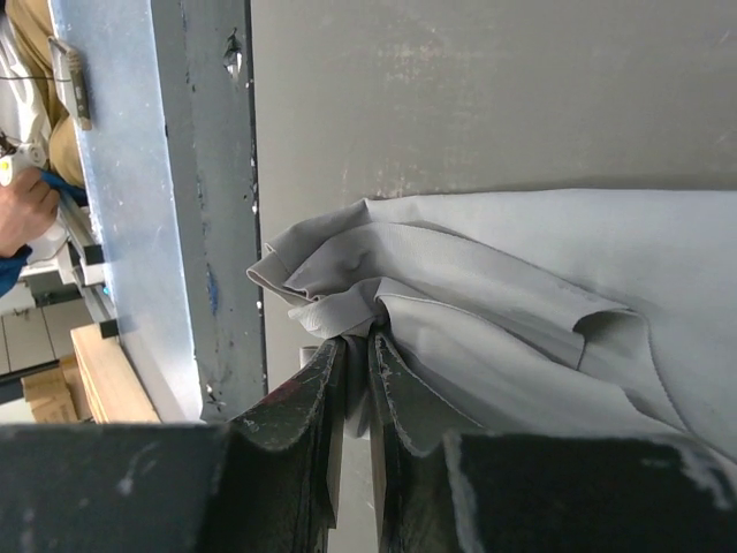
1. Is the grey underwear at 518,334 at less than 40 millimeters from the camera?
no
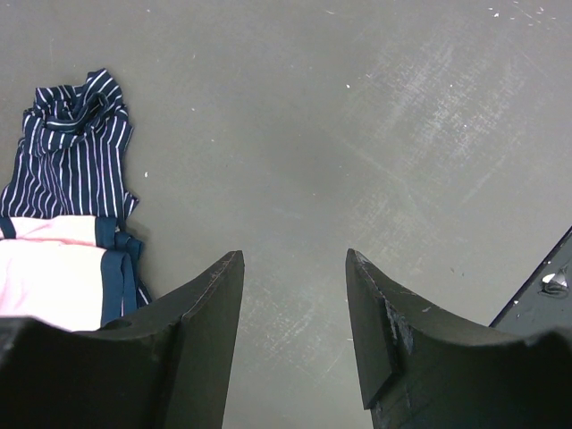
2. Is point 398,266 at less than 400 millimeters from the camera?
yes
